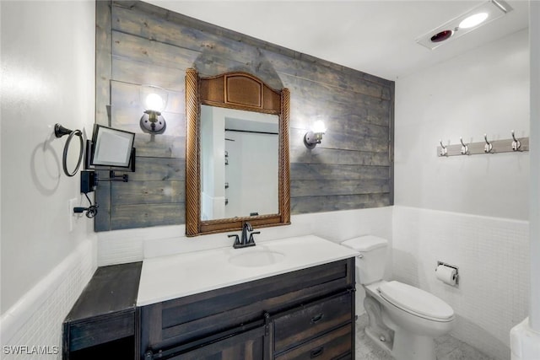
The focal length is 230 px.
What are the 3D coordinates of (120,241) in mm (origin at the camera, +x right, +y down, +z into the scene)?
(-899, 370, 1394)

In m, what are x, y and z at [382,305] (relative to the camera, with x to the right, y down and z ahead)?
(0.91, 1.02, 1.88)

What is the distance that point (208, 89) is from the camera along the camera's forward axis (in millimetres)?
1619

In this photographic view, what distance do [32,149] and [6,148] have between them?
137mm

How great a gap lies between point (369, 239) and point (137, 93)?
2.19m

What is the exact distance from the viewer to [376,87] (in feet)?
7.94

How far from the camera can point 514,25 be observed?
1629 millimetres

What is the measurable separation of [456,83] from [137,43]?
252 cm

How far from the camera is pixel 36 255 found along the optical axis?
73 centimetres

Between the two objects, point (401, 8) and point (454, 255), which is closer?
point (401, 8)

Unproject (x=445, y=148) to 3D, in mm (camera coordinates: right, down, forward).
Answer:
(1571, -280, 2084)

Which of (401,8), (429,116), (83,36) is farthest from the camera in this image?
(429,116)

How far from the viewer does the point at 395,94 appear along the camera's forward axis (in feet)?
8.27

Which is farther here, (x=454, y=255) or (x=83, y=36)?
(x=454, y=255)

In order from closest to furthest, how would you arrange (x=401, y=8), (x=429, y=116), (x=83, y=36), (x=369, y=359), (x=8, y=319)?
(x=8, y=319) < (x=83, y=36) < (x=401, y=8) < (x=369, y=359) < (x=429, y=116)

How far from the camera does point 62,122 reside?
36.4 inches

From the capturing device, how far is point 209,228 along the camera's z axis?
1.62m

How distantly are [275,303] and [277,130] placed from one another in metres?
1.23

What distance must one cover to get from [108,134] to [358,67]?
7.05 ft

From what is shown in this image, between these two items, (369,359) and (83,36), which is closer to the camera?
(83,36)

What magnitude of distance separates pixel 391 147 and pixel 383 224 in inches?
33.0

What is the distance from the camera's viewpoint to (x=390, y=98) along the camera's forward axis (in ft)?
8.25

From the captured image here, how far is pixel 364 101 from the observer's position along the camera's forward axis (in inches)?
91.9
